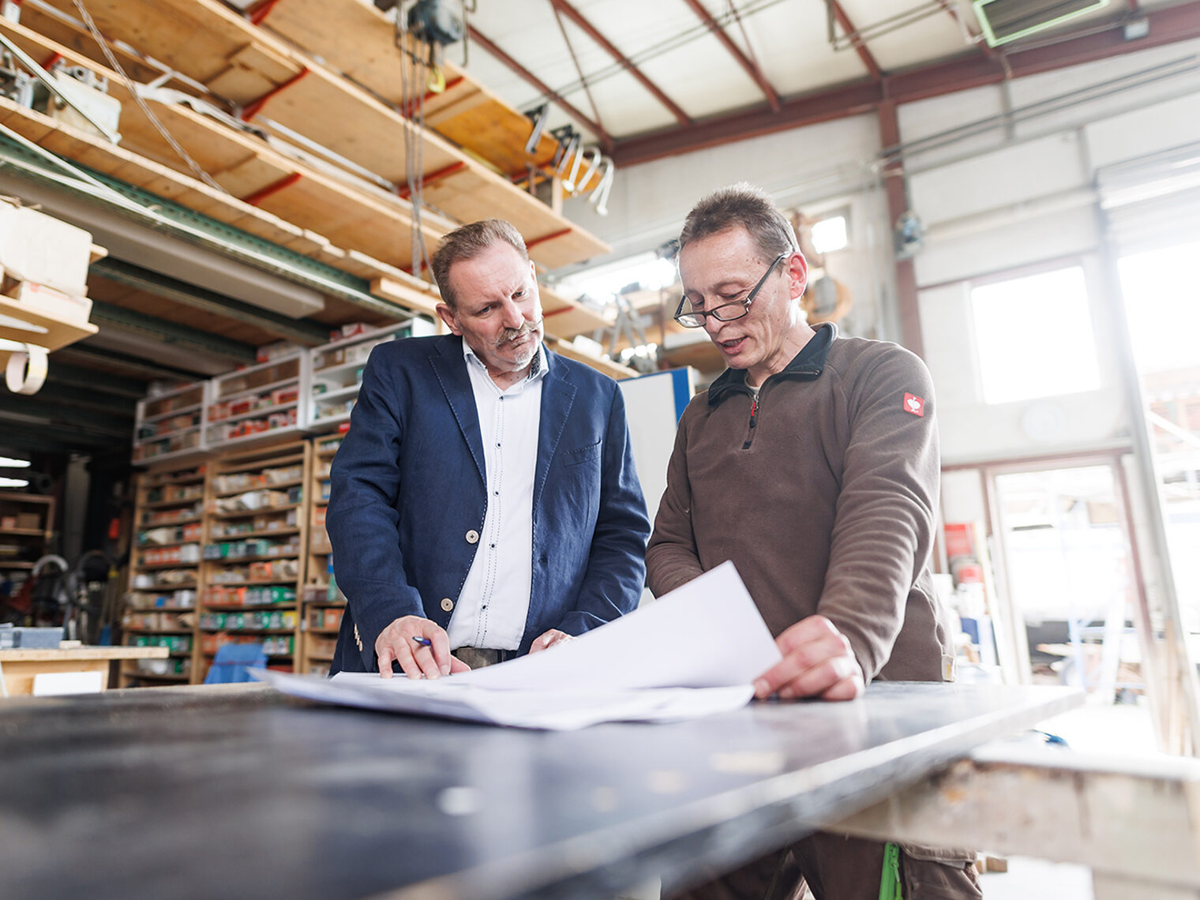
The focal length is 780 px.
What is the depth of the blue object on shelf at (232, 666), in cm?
420.3
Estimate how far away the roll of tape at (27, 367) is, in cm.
245.9
